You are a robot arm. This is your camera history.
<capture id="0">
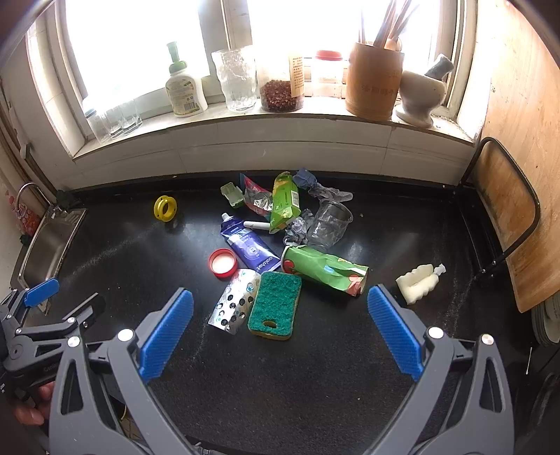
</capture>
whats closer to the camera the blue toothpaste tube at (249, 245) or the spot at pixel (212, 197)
blue toothpaste tube at (249, 245)
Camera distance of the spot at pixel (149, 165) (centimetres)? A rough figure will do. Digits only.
44
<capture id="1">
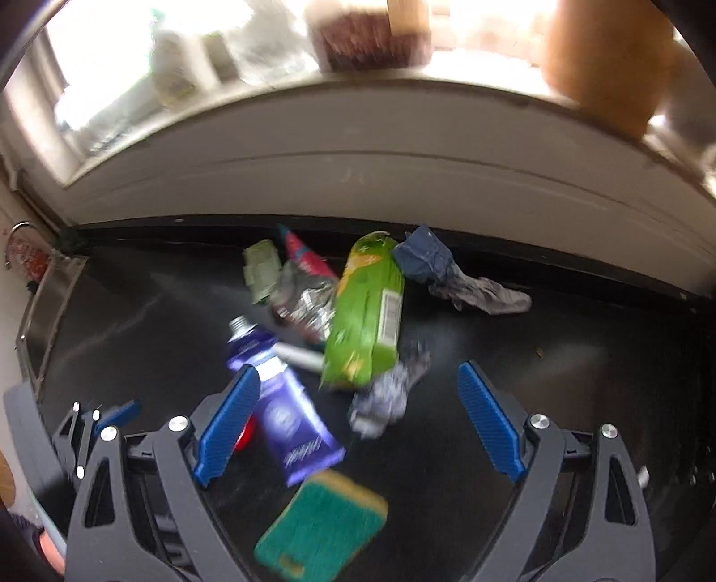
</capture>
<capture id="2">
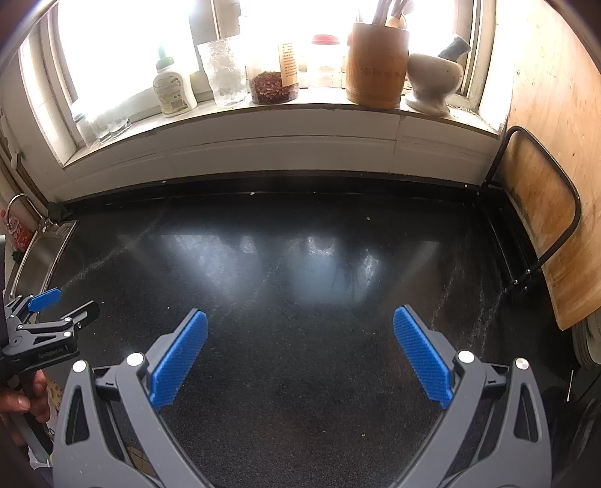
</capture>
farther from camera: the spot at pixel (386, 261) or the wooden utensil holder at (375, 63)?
spot at pixel (386, 261)
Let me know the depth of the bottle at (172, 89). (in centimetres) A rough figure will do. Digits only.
29
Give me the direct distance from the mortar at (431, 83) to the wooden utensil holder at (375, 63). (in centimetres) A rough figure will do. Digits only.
10
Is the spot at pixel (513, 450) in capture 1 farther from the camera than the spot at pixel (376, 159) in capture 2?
no
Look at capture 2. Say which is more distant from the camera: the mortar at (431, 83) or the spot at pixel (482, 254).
spot at pixel (482, 254)
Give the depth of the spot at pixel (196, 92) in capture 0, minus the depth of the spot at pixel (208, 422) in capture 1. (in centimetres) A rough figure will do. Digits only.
27
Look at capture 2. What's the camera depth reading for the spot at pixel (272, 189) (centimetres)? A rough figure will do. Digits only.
43
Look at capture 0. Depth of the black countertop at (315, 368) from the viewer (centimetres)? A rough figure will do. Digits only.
26
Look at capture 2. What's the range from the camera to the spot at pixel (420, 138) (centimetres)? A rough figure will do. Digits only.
33
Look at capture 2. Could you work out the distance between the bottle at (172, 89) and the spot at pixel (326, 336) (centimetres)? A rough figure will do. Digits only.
48
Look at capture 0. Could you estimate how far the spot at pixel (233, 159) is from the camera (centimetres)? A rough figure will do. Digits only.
43
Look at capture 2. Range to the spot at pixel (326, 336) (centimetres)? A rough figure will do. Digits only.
28
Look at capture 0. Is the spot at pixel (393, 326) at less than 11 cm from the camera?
yes
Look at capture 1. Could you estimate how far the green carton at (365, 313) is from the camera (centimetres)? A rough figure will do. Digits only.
18
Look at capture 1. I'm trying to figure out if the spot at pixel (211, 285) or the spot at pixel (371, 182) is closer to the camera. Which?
spot at pixel (371, 182)
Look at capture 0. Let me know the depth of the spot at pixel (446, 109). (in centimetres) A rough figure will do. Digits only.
33
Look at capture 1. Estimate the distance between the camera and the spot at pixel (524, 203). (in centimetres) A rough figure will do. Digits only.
17
